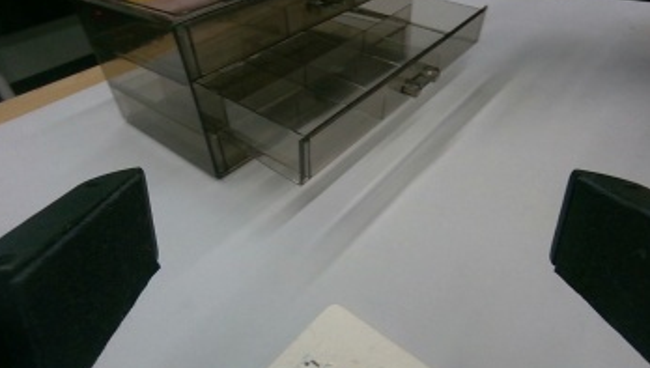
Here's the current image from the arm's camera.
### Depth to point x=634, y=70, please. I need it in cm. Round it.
37 centimetres.

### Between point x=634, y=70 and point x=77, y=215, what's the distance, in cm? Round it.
Around 45 centimetres, point to point.

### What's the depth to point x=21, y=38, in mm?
I'd say 1499 millimetres.

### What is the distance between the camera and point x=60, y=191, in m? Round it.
The camera is 0.28 metres from point x=60, y=191.

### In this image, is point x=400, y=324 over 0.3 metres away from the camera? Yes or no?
no

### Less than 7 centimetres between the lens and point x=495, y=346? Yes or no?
no

